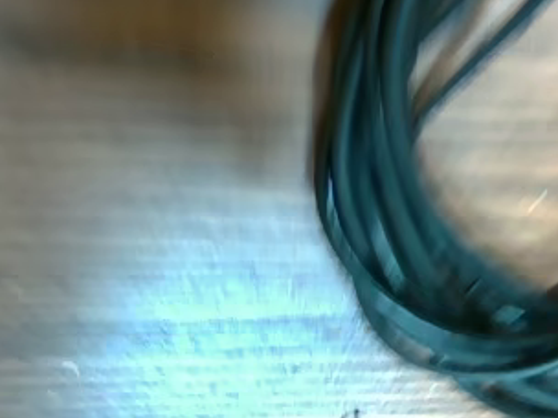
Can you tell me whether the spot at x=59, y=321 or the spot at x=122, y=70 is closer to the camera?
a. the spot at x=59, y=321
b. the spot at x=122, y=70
b
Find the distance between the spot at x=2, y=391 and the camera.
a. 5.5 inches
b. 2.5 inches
a
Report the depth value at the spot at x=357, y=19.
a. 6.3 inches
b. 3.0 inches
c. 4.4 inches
c
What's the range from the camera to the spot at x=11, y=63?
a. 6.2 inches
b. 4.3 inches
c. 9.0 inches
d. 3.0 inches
b
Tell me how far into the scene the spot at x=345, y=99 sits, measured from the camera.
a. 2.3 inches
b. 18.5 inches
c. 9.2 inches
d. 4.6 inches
d
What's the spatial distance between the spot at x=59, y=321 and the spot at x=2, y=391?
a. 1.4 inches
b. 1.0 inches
b
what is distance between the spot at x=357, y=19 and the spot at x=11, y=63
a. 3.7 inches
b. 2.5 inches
b
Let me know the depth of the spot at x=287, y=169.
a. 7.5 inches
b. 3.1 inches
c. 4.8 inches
c
